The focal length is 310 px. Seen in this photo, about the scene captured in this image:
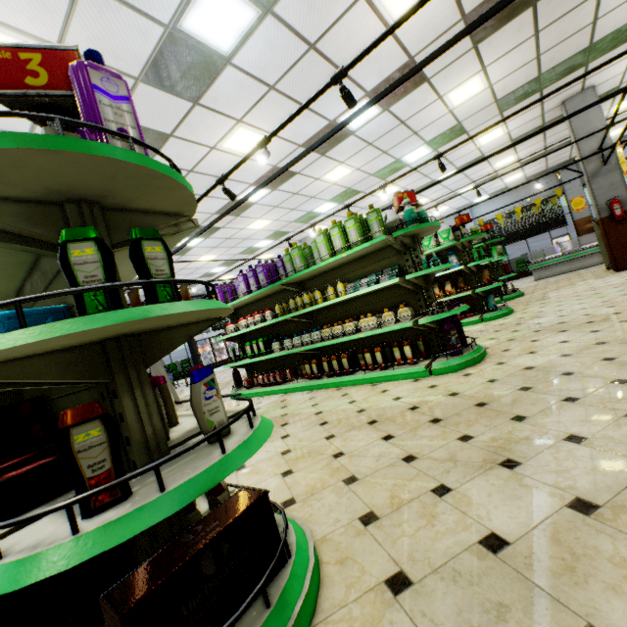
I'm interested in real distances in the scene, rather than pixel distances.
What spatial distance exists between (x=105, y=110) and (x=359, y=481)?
2.40 metres

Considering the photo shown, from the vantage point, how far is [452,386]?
343cm

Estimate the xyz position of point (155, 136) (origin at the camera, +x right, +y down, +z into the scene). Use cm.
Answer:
(-277, -310, 549)

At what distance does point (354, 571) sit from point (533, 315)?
20.5 ft

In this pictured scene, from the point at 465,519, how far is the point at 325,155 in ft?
26.5

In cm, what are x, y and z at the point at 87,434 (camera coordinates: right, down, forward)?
(-71, 38, 99)

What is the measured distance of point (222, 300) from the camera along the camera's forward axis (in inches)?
256

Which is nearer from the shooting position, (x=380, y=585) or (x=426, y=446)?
(x=380, y=585)

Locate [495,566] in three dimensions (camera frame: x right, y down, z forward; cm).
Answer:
(71, 99, 123)

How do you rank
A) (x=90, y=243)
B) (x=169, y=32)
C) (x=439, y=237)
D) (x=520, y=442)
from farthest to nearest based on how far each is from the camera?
(x=439, y=237), (x=169, y=32), (x=520, y=442), (x=90, y=243)

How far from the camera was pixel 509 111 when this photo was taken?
8430mm

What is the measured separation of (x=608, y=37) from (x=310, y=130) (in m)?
6.50

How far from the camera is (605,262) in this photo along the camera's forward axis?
973 centimetres

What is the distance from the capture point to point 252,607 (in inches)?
46.8

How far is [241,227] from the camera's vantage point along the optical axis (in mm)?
11117

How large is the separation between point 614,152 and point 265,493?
11.9 metres

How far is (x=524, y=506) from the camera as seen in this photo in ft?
4.87

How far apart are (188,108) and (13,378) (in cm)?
547

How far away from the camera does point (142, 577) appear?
1047 mm

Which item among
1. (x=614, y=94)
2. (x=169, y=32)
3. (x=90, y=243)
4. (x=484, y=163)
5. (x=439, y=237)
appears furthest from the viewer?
(x=484, y=163)

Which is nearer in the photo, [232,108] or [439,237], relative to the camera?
[232,108]

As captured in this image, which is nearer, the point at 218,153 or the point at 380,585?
the point at 380,585

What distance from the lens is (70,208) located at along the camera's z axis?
1.26 meters
